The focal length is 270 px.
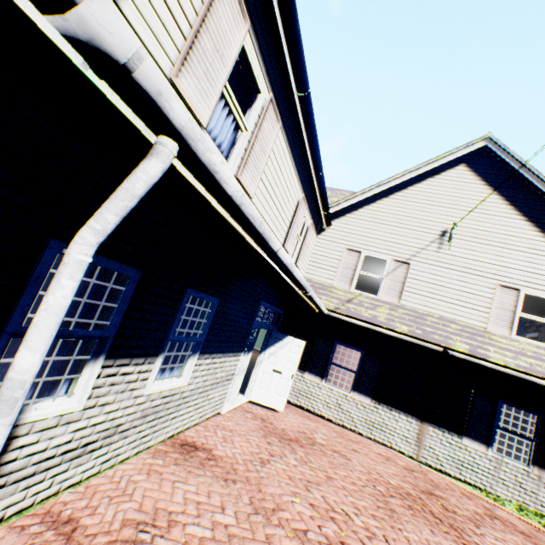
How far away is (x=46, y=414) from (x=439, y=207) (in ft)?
38.7

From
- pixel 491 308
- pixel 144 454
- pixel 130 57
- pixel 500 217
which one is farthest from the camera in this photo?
pixel 500 217

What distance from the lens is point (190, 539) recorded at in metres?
3.00

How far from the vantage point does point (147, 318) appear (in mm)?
3521

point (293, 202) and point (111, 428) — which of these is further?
point (293, 202)

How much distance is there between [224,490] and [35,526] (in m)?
2.24

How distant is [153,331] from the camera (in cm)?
369

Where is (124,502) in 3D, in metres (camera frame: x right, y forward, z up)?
(-1.74, 3.20, -2.71)

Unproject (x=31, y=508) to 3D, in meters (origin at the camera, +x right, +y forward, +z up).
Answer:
(-2.49, 2.82, -2.44)

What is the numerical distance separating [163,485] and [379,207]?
1053cm

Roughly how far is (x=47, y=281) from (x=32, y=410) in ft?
3.90

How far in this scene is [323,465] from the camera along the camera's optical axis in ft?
19.3

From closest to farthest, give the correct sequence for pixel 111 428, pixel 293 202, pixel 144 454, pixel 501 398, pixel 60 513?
1. pixel 60 513
2. pixel 111 428
3. pixel 144 454
4. pixel 293 202
5. pixel 501 398

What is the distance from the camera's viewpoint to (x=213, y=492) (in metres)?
3.88

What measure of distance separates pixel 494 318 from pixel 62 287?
1109 centimetres

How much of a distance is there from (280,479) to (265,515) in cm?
107

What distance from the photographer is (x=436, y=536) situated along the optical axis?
182 inches

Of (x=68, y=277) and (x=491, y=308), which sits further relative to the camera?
(x=491, y=308)

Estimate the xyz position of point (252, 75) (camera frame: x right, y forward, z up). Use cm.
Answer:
(-31, 424, 307)

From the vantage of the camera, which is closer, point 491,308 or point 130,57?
point 130,57

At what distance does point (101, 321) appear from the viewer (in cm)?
312

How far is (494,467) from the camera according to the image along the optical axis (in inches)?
309

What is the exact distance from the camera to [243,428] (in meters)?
6.39
